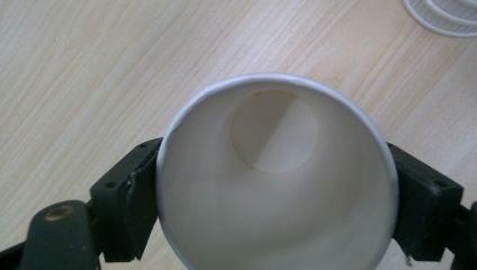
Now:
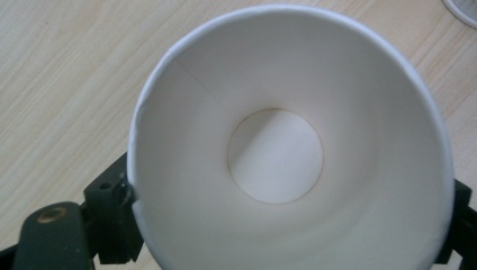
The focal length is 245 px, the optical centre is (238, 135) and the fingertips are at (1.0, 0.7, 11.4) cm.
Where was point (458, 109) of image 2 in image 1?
[420, 103]
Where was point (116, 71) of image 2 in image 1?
[120, 82]
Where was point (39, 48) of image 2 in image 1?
[49, 63]
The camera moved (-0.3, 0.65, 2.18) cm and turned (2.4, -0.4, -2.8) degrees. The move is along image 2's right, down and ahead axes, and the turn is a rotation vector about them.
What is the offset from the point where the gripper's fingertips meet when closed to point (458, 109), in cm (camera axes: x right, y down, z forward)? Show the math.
Same point in image 1: (420, 103)
Lens distortion: small
Without the rotation = (420, 103) rotated by (-2.4, 0.4, 2.8) degrees = (423, 122)
Disparity in x = 423 − 458 = -35 px
Pixels from centre = 423 − 238 = 185 px
Depth = (focal length × move right − pixels from centre × move ahead) ÷ disparity = (245 × (-0.3) − 185 × 2.18) ÷ (-35) = (-73.5 − 403.3) ÷ (-35) = -476.8 ÷ (-35) = 13.6 cm
Right of the camera = (x − centre x) × depth ÷ focal length = (458 − 238) × 13.6 ÷ 245 = 12.2 cm
Down from the camera = (y − centre y) × depth ÷ focal length = (109 − 135) × 13.6 ÷ 245 = -1.4 cm
From the fingertips = (right, down, depth) − fingertips = (12.2, -1.4, 13.6) − (1.0, 0.7, 11.4) = (11.2, -2.1, 2.2) cm
Is that point where the fingertips would close? no
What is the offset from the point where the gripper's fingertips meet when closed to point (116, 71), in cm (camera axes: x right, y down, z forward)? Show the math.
Same point in image 1: (120, 82)
Lens distortion: small
Without the rotation = (120, 82) rotated by (-2.4, 0.4, 2.8) degrees = (126, 87)
Disparity in y = 87 − 71 = 16 px
Pixels from centre = 87 − 135 = -48 px
Depth = (focal length × move down − pixels from centre × move ahead) ÷ disparity = (245 × 0.65 − (-48) × 2.18) ÷ 16 = (159.25 − (-104.64)) ÷ 16 = 263.89 ÷ 16 = 16.5 cm
Right of the camera = (x − centre x) × depth ÷ focal length = (116 − 238) × 16.5 ÷ 245 = -8.2 cm
Down from the camera = (y − centre y) × depth ÷ focal length = (71 − 135) × 16.5 ÷ 245 = -4.3 cm
From the fingertips = (right, down, depth) − fingertips = (-8.2, -4.3, 16.5) − (1.0, 0.7, 11.4) = (-9.2, -5.0, 5.1) cm
Is that point where the fingertips would close? no
